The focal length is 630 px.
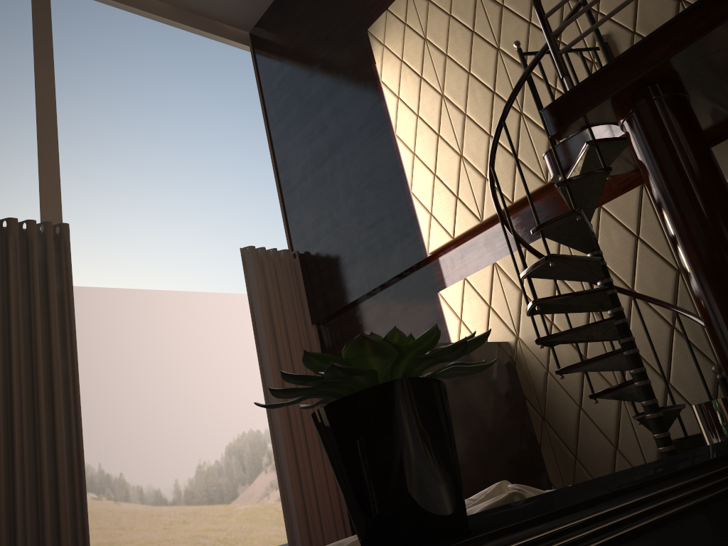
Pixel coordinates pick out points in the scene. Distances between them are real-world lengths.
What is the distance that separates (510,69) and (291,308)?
3122 mm

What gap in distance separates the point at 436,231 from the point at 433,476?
4652 mm

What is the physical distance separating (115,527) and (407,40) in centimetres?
485

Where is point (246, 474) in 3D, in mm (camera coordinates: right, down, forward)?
(-1145, 1962, 6136)

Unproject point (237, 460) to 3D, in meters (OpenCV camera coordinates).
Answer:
(-1.23, 1.82, 6.13)

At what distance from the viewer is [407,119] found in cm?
551

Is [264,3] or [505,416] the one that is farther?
[264,3]

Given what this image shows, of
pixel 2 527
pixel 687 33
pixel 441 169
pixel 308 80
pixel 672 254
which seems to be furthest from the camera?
pixel 308 80

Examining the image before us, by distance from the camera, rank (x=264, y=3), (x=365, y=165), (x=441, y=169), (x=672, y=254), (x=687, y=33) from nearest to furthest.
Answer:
(x=687, y=33) → (x=672, y=254) → (x=441, y=169) → (x=365, y=165) → (x=264, y=3)

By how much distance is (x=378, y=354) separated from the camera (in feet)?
1.89

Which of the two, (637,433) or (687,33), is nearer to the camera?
(687,33)

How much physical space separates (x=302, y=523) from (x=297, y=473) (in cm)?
43

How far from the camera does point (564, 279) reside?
11.3ft

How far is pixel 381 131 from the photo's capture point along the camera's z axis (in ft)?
19.1

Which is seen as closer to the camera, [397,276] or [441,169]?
[441,169]

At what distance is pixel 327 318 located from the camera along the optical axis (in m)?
6.34

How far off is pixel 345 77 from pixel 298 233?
1.68 metres

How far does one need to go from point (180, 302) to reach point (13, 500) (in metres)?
2.55

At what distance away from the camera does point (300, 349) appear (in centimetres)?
626

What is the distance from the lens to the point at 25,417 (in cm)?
451

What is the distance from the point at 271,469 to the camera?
6.33m

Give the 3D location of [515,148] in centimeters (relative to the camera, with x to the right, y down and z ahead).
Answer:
(111, -92, 463)

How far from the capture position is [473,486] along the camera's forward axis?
3.77 metres
